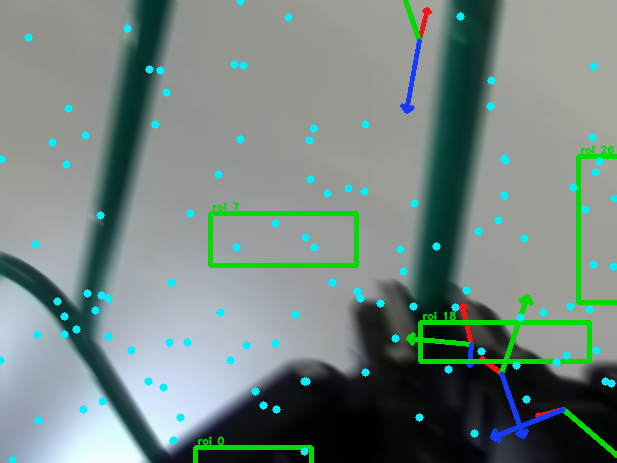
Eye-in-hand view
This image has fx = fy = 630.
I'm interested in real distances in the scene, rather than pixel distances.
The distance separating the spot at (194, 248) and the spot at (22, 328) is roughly 40.2 cm.
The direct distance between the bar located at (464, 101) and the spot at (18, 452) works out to 140.5 cm.
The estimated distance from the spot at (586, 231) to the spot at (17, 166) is 52.2 cm.
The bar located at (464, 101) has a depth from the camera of 13.2 cm.
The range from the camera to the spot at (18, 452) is 128.9 cm.
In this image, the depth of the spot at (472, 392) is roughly 12.9 cm.
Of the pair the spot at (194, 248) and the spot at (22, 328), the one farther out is the spot at (22, 328).
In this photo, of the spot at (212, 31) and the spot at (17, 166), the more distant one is the spot at (17, 166).
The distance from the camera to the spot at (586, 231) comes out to 45.7 cm.
